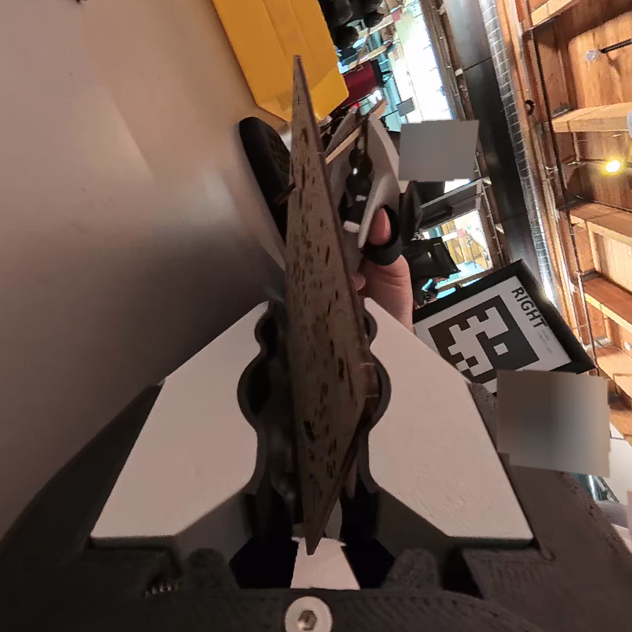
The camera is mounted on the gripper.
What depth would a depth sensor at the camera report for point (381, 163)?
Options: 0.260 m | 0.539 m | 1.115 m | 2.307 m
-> 0.260 m
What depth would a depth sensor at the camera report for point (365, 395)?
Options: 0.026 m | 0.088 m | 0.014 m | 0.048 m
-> 0.088 m
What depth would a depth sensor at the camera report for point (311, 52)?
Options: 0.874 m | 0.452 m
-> 0.452 m
